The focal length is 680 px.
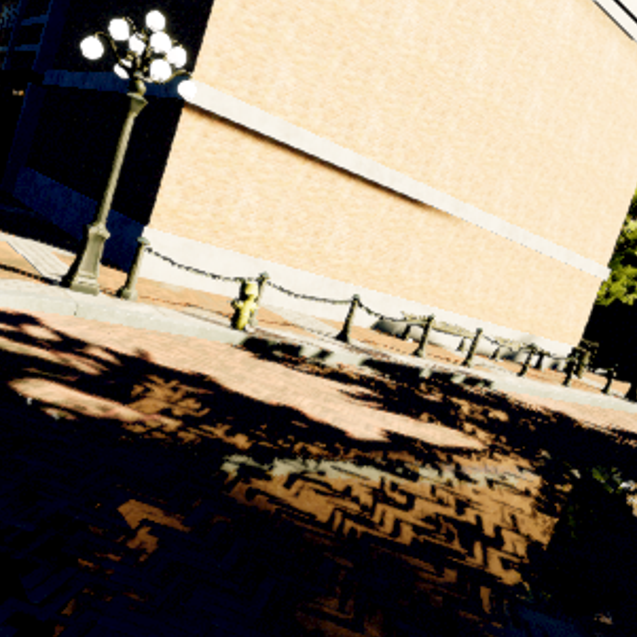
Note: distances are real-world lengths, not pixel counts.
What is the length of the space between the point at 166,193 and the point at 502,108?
338 inches

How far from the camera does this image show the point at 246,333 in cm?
993

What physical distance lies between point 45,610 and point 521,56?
16181mm

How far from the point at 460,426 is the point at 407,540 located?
438 centimetres

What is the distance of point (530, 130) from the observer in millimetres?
16807

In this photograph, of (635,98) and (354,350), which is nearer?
(354,350)

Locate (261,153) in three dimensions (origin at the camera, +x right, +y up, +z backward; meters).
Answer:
(-0.99, 3.13, -13.00)

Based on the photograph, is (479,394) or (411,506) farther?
(479,394)

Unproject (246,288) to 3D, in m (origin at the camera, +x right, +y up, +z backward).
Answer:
(-0.97, 0.43, -9.86)

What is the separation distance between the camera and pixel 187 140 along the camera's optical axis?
12.2 meters

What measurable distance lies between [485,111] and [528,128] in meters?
1.65

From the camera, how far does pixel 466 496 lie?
6141 mm

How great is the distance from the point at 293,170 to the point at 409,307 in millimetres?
4597

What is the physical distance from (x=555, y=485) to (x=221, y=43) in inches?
361

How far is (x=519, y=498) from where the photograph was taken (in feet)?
21.5

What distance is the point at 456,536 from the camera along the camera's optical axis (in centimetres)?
512

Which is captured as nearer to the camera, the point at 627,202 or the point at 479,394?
the point at 479,394

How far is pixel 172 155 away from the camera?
39.7 feet

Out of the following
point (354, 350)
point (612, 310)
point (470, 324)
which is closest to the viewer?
point (354, 350)

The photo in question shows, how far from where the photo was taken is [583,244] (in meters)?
19.4

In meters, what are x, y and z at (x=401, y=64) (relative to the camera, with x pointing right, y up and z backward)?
(1.81, 5.33, -14.14)

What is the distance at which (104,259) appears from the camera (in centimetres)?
1293

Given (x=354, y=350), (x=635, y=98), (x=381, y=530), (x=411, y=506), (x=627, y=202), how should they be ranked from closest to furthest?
(x=381, y=530)
(x=411, y=506)
(x=354, y=350)
(x=635, y=98)
(x=627, y=202)
